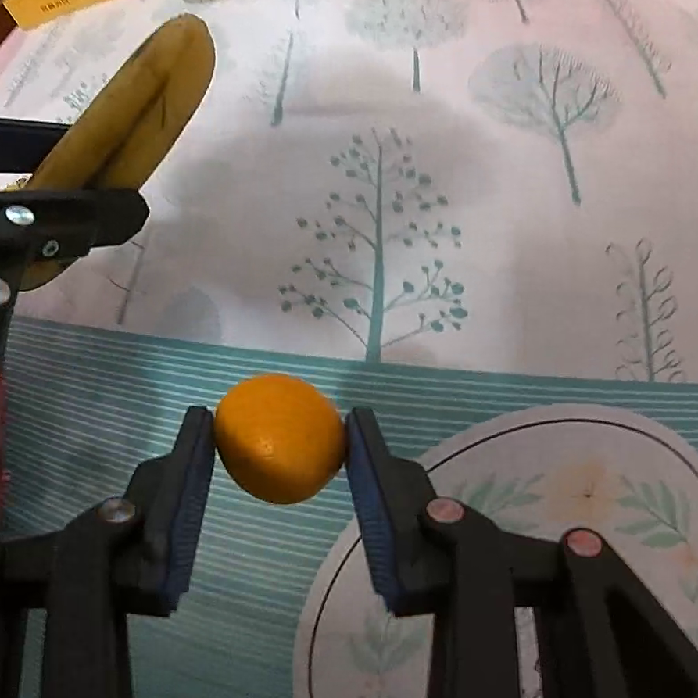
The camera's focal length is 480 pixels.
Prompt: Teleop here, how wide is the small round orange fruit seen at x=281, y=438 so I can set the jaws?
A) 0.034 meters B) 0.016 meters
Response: A)

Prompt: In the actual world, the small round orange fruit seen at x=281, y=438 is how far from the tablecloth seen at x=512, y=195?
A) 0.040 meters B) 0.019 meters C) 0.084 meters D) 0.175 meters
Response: D)

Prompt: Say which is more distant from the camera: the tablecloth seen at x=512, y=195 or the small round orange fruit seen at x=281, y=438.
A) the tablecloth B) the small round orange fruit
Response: A)

